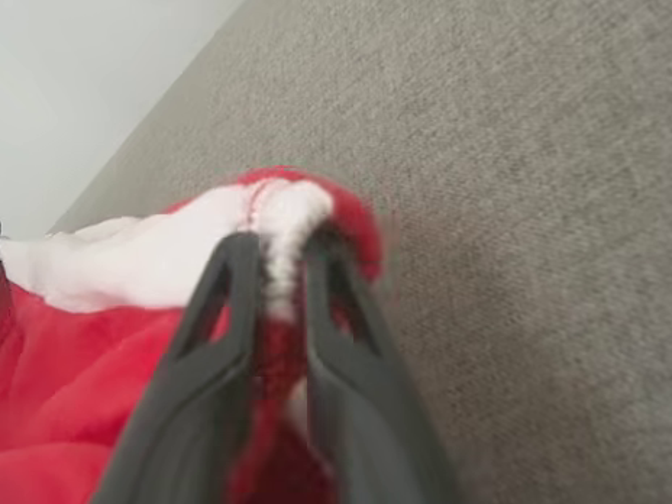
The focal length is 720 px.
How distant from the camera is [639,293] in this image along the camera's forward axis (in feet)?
0.320

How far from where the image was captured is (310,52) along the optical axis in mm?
189

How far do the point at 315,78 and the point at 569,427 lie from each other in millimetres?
114

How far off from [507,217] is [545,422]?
0.032 meters

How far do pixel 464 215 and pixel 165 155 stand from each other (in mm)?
156

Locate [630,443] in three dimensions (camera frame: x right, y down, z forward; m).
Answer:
(0.037, 0.024, 0.094)

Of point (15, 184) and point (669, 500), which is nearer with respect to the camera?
point (669, 500)

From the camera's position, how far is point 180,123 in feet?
0.833

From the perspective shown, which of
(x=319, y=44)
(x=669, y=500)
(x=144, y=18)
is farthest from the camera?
(x=144, y=18)

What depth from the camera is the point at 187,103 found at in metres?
0.257

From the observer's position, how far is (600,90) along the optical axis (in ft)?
0.361

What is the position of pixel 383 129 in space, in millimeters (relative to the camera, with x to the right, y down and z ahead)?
(10, -26, 150)

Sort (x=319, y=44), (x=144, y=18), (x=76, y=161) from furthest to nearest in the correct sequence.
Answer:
1. (x=76, y=161)
2. (x=144, y=18)
3. (x=319, y=44)

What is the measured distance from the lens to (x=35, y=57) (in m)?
0.556

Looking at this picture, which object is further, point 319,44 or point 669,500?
point 319,44

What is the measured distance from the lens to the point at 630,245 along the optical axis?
3.94 inches

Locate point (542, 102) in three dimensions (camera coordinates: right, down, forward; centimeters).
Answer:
(3.4, -2.5, 11.8)

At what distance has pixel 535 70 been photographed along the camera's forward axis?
0.121 m

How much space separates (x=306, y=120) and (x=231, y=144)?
4.0cm

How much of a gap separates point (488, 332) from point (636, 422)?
0.086 feet

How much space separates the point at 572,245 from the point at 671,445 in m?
0.030

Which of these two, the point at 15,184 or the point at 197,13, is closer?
the point at 197,13

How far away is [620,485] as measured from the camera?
94 millimetres
